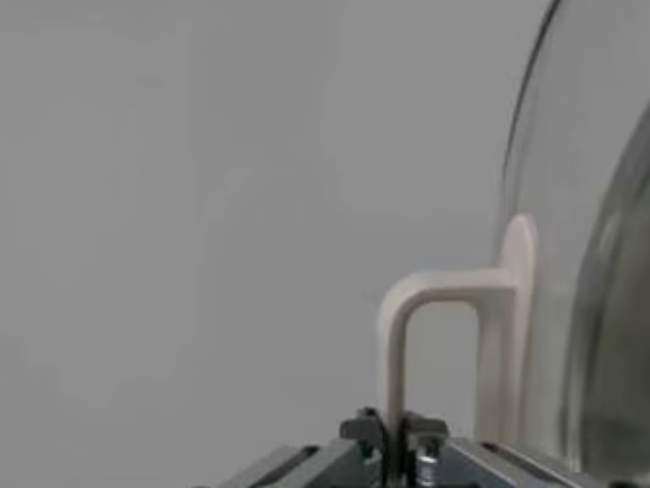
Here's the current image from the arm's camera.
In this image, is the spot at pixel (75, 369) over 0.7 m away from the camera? No
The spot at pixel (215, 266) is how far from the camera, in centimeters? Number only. 55.0
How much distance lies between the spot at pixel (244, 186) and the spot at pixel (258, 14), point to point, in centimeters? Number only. 13.5
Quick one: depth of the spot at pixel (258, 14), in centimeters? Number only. 51.5
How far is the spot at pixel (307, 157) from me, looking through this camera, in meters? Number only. 0.533
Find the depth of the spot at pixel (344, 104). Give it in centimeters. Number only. 52.5
